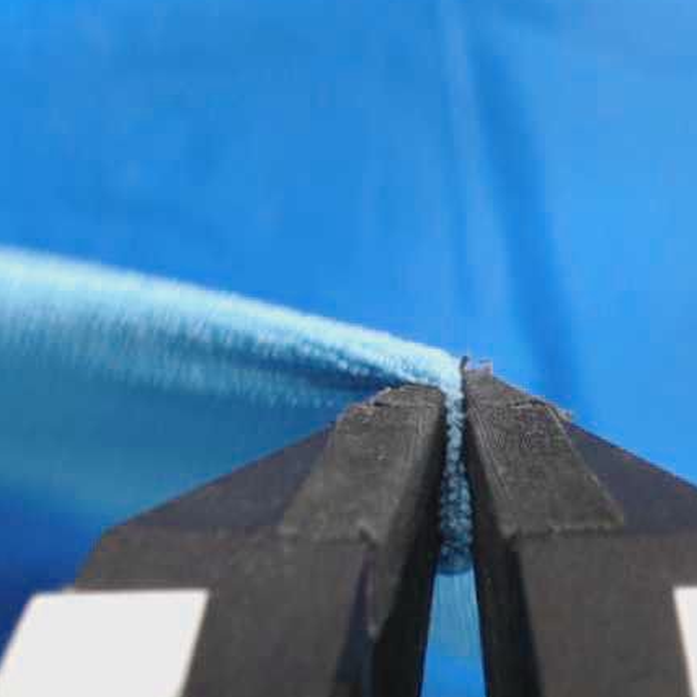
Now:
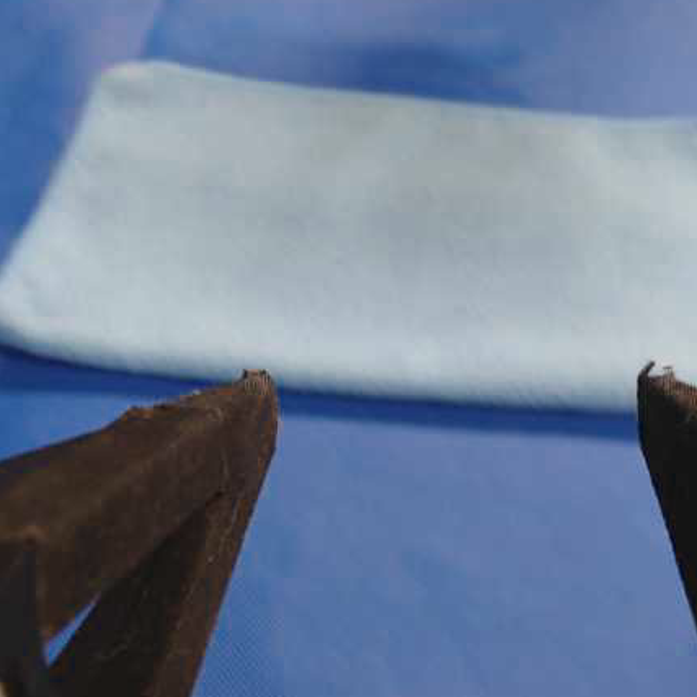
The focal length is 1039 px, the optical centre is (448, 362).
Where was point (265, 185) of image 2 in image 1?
out of view
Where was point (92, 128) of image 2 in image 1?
out of view
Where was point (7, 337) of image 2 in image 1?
out of view
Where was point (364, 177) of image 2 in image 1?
out of view
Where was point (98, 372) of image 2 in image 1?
out of view
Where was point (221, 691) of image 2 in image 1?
out of view
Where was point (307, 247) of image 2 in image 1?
out of view
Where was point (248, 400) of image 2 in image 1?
on the gripper
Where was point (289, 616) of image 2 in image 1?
out of view
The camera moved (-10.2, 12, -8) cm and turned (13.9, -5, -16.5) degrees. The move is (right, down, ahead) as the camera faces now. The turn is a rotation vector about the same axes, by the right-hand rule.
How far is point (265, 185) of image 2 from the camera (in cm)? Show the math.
Same point in image 1: out of view, so can't triangulate
Depth by eye ≈ 38.7 cm
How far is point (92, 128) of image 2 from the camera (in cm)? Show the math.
Same point in image 1: out of view, so can't triangulate
Depth by eye ≈ 40.1 cm
